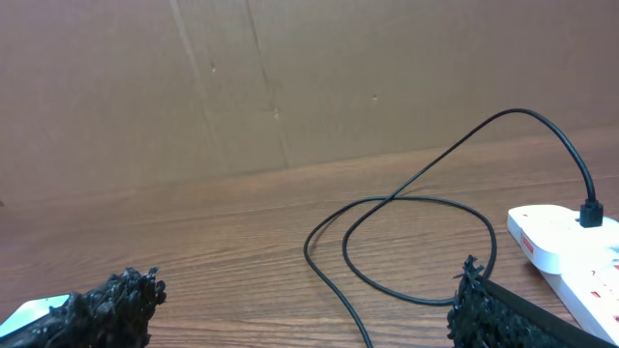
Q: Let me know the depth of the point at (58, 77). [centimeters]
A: 66.3 centimeters
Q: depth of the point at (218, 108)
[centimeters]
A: 63.3 centimeters
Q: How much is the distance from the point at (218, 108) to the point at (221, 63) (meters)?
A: 0.090 meters
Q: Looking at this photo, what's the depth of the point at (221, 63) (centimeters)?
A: 59.5 centimeters
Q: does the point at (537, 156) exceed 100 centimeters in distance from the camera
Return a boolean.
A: false
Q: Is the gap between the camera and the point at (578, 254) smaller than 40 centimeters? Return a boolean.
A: true
